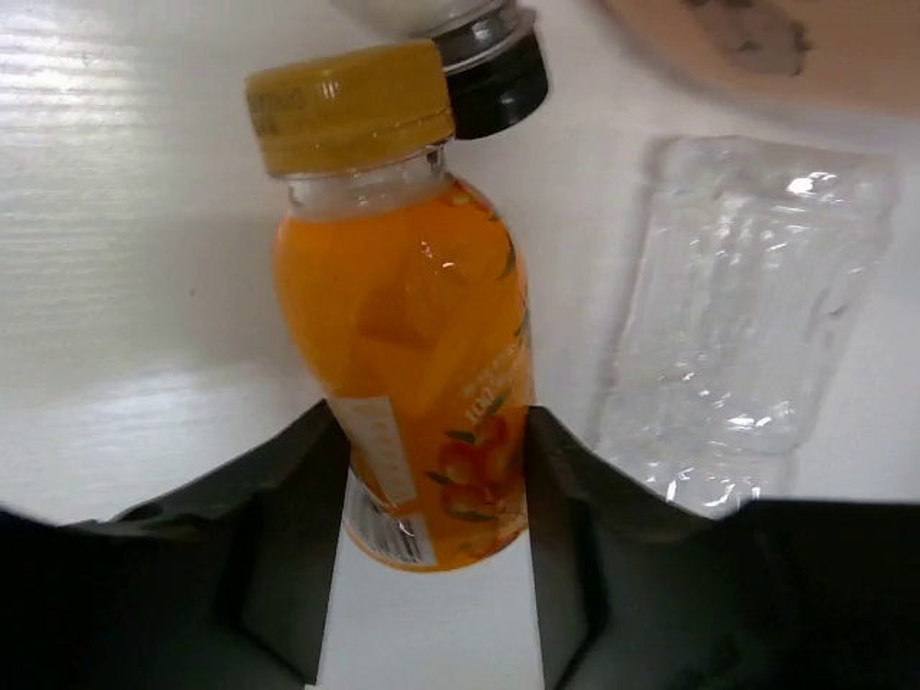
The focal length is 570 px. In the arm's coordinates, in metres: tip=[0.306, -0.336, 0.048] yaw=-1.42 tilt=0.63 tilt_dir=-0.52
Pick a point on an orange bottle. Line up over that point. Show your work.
Orange bottle: pixel (410, 345)
Where the gripper would land: (437, 413)
Offset right in the picture ≈ -0.017 m
Offset up in the picture ≈ 0.034 m
Picture right, in the arm's axes = (cos(yaw), sin(yaw)) = (cos(-1.42), sin(-1.42)) = (0.150, -0.989)
Picture up, in the arm's axes = (-sin(yaw), cos(yaw)) = (0.989, 0.150)
Move = offset right × picture right + offset up × picture up = -0.017 × (0.150, -0.989) + 0.034 × (0.989, 0.150) = (0.031, 0.022) m
Target = tip + move = (0.306, -0.336) + (0.031, 0.022) = (0.337, -0.314) m
Length of the move = √(0.031² + 0.022²) = 0.038 m
Lined up before moving (within 0.02 m)? 0.038 ≥ 0.02, so no
